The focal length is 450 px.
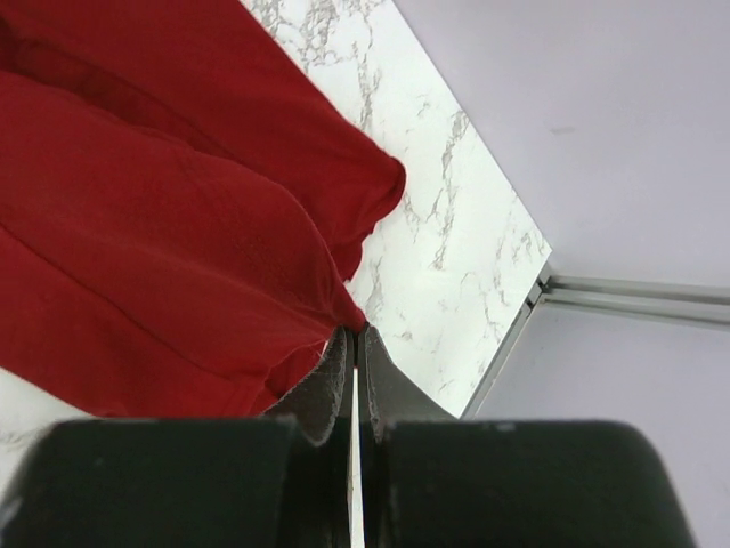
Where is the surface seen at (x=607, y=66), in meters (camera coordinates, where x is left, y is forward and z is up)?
(-0.170, 0.307, 0.145)

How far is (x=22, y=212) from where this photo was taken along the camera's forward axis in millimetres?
222

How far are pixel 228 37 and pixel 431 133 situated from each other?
0.617 ft

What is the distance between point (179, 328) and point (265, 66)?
18.4cm

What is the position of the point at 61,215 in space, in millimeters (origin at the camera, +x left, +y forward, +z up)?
(154, 225, 31)

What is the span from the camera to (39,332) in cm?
23.1

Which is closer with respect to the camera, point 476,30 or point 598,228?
point 476,30

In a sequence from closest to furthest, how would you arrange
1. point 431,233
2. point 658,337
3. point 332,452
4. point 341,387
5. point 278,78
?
point 332,452 → point 341,387 → point 278,78 → point 431,233 → point 658,337

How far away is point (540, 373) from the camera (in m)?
0.50

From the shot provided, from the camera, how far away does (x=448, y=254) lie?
0.42 metres

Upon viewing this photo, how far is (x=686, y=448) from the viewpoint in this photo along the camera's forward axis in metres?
0.36

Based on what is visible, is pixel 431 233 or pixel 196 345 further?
pixel 431 233

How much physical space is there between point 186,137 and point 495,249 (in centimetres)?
31.1

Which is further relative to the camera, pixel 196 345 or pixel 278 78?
pixel 278 78

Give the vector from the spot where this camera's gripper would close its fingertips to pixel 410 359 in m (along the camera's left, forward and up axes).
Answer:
(-0.044, 0.253, -0.055)

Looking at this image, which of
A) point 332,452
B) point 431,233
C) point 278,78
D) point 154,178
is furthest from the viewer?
point 431,233

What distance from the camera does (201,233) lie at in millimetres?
237

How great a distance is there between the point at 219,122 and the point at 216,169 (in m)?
0.06

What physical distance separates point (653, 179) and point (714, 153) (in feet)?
0.16

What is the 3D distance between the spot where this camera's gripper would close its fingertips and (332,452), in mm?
106

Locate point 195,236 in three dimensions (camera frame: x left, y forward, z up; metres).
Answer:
(0.089, 0.237, 0.020)

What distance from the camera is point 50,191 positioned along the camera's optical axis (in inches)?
8.76

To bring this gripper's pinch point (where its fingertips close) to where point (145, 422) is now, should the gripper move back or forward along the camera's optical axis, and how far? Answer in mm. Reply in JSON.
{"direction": "back", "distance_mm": 115}

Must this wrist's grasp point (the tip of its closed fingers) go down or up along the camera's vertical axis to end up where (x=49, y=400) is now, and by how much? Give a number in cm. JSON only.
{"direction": "down", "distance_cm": 5.0}

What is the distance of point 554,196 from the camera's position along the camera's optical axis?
0.44 meters

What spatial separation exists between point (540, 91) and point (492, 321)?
0.22 metres

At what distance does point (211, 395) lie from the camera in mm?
258
